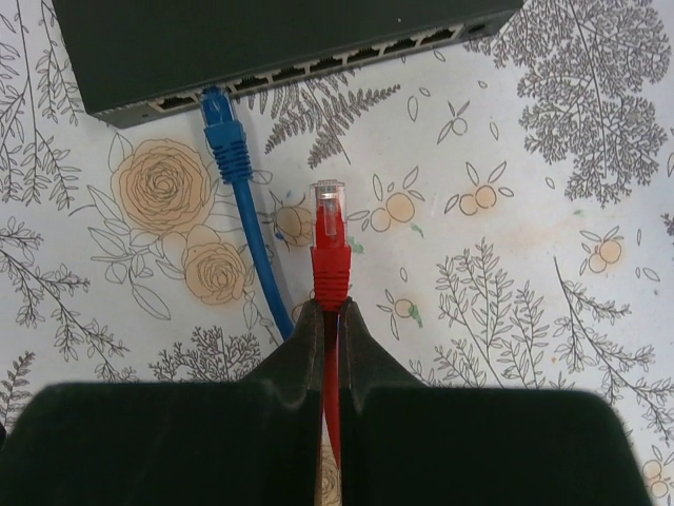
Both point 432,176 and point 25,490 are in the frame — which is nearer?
point 25,490

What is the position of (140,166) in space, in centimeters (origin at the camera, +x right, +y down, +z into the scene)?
(-8.1, -3.8, 16.9)

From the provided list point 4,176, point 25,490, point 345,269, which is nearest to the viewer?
point 25,490

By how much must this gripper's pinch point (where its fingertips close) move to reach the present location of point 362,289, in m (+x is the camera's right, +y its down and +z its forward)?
(0.012, -0.006, 0.028)

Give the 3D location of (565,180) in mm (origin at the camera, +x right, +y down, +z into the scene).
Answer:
(97, -33, 175)

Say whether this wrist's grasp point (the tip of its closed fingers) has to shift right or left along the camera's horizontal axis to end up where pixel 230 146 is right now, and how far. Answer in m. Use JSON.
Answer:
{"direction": "left", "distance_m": 0.038}

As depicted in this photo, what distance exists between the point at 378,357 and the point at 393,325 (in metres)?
0.088

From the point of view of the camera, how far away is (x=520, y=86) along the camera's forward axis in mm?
171

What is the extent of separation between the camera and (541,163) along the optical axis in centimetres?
17.4

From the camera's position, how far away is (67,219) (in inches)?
6.70

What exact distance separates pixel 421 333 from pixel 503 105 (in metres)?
0.102

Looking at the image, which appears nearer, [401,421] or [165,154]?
[401,421]

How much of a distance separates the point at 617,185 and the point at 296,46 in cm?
14.5

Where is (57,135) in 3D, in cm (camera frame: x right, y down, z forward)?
(-11.4, -5.0, 16.7)

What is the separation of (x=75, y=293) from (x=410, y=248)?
0.470 ft

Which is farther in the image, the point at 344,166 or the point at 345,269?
the point at 344,166

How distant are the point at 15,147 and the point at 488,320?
21.1 centimetres

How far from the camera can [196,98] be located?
15.4cm

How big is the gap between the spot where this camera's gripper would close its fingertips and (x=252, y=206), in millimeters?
52

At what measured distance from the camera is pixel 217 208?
0.172 m

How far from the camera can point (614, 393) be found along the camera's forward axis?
0.609 ft

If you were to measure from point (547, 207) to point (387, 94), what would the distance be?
8.3cm

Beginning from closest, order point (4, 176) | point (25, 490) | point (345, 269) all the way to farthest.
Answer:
point (25, 490), point (345, 269), point (4, 176)

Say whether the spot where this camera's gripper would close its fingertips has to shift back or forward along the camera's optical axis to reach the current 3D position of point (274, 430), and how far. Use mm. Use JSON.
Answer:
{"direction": "back", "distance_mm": 109}

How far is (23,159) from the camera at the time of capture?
167 millimetres

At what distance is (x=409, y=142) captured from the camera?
0.172 meters

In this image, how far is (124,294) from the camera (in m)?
0.174
